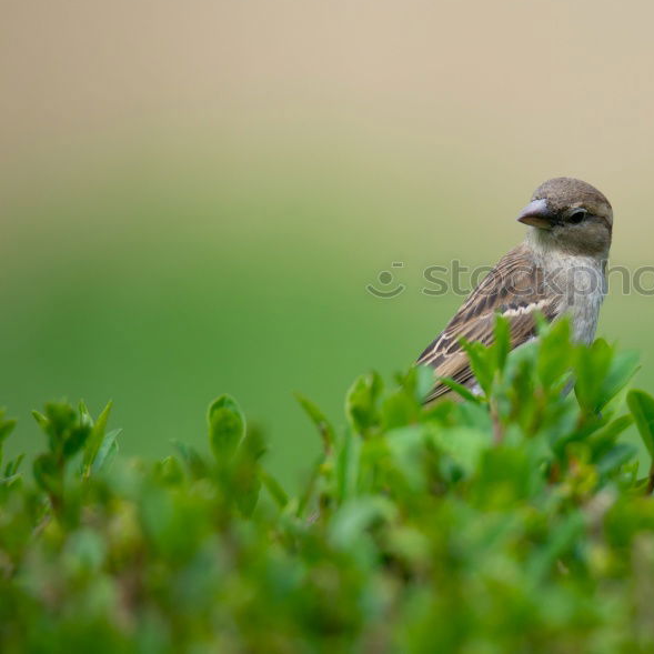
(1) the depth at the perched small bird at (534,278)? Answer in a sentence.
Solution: From the viewpoint of this photo, the perched small bird at (534,278) is 680 mm away.
